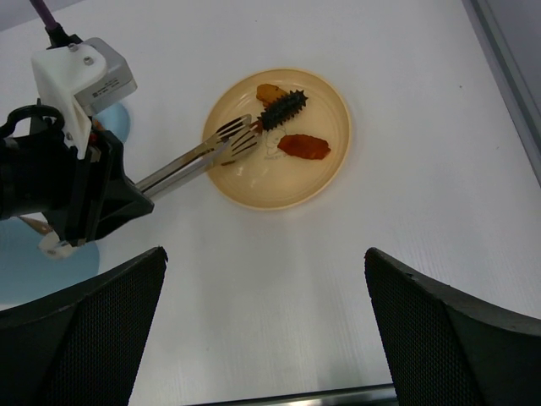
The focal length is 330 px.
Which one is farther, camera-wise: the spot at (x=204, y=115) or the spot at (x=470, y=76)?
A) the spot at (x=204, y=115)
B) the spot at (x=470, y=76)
A)

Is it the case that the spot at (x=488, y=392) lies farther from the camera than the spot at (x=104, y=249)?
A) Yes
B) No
B)

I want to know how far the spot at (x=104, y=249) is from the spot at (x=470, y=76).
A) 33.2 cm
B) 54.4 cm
B)

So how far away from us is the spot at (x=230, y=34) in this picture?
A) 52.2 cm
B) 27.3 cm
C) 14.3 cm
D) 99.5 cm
A)

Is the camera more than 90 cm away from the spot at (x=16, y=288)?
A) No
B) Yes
A)

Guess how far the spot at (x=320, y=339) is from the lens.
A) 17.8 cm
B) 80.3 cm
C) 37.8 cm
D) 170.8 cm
C)

